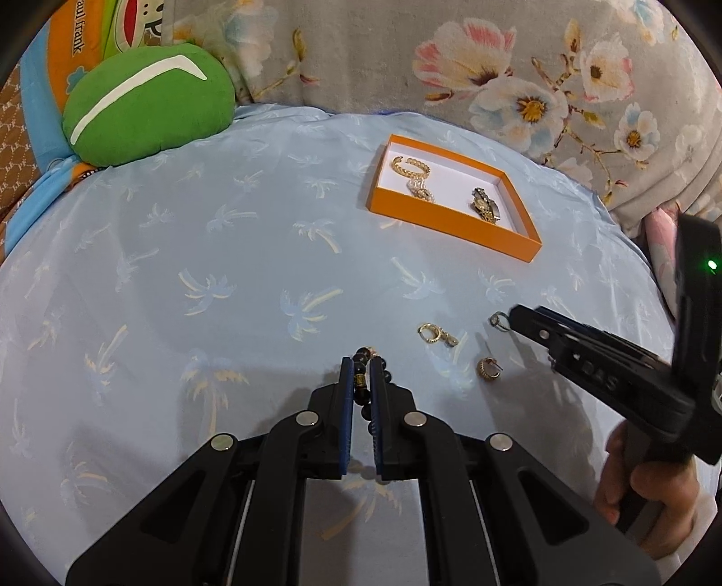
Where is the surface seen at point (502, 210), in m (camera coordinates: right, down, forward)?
(0.210, -0.123, 0.364)

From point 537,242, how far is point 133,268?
0.406 meters

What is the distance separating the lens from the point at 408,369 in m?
0.170

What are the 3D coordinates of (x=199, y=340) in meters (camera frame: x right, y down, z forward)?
(-0.102, 0.030, 0.153)

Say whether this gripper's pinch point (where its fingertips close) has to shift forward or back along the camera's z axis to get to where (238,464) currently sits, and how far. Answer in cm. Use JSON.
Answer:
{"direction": "back", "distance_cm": 7.2}

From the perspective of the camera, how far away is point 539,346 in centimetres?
20.4

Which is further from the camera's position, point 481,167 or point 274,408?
point 481,167

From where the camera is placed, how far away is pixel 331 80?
419 millimetres

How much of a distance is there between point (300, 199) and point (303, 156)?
11.7cm

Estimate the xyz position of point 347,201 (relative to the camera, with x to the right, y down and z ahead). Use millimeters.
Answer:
(-15, -101, 293)

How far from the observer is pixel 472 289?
236 millimetres

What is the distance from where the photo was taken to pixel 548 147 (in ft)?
1.521

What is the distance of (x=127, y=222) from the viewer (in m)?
0.206

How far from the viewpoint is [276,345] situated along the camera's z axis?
6.44 inches

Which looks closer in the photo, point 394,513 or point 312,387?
point 394,513

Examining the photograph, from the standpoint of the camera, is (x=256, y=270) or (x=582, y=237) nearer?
(x=256, y=270)

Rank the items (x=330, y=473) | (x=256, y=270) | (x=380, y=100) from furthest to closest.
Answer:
(x=380, y=100)
(x=256, y=270)
(x=330, y=473)

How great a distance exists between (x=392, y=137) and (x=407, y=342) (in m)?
0.354

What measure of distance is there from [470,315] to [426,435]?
162mm

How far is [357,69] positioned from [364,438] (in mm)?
565

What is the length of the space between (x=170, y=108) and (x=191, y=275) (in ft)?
1.210

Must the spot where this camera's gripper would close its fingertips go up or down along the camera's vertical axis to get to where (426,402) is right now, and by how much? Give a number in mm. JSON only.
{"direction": "down", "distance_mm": 32}

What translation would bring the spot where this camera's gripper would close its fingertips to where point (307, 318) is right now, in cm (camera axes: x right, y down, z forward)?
(-3.5, -1.8, 5.1)

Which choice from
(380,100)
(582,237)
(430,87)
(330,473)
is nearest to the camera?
(330,473)

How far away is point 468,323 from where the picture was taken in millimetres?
207

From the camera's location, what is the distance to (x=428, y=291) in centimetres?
22.1

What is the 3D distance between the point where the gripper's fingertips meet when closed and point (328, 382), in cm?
3.5
